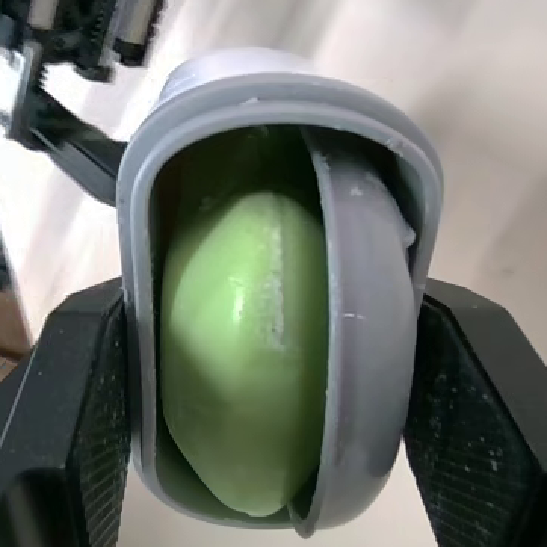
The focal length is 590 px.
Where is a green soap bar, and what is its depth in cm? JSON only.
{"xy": [245, 278], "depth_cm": 6.7}
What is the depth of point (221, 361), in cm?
6.8
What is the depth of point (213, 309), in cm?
6.9
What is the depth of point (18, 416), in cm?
6.1
